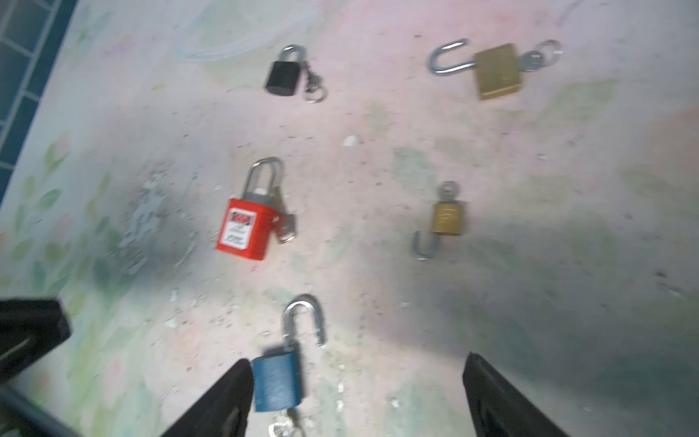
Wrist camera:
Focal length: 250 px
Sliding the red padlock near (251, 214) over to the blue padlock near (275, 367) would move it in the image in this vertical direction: down.
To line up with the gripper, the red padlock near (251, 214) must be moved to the right in this image.
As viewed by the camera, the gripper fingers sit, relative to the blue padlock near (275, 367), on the right.
